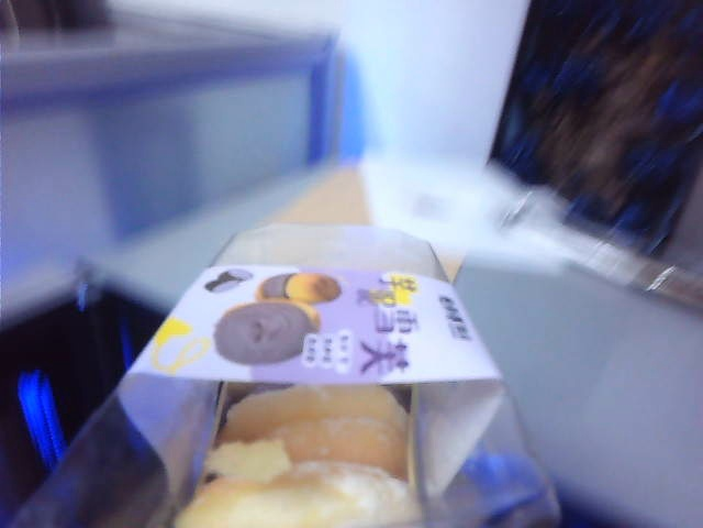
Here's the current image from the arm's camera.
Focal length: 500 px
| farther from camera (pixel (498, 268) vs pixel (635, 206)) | Pixel (635, 206). |
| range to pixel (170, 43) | 0.50 m. |
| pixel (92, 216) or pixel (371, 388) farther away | Pixel (92, 216). |
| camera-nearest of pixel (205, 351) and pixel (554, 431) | Pixel (205, 351). |
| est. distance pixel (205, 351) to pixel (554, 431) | 0.18 m. |
